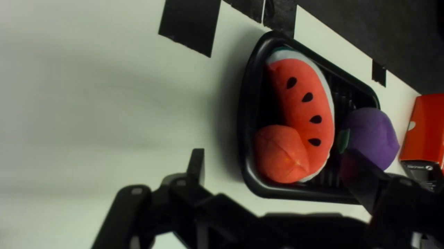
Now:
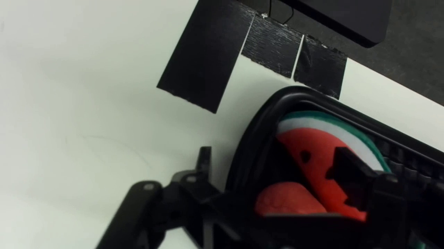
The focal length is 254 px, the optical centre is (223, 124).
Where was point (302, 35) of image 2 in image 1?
out of view
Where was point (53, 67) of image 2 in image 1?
[49, 13]
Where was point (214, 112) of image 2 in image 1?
[209, 56]
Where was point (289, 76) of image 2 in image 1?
[260, 22]
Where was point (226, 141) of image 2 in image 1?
[222, 82]
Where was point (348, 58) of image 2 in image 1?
[297, 5]
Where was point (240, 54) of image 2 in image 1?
[222, 1]
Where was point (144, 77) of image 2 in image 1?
[145, 23]
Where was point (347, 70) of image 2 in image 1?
[297, 15]
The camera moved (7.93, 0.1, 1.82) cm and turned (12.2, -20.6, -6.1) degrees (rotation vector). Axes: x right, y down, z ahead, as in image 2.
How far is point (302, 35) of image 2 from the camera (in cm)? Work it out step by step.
Same point in image 1: out of view, so can't triangulate
Estimated depth: about 23.8 cm
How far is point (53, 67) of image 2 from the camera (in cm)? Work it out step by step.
Same point in image 1: (49, 13)
Lens distortion: small
Without the rotation = (49, 13) rotated by (-12.2, 20.6, 6.1) degrees = (174, 74)
Parallax in x = 174 - 53 = 121 px
Pixels from centre = 174 - 223 = -49 px
Depth = (focal length * move right - pixels from centre * move ahead) / parallax = (254 * 7.93 - (-49) * 1.82) / 121 = (2014.22 - (-89.18)) / 121 = 2103.4 / 121 = 17.4 cm
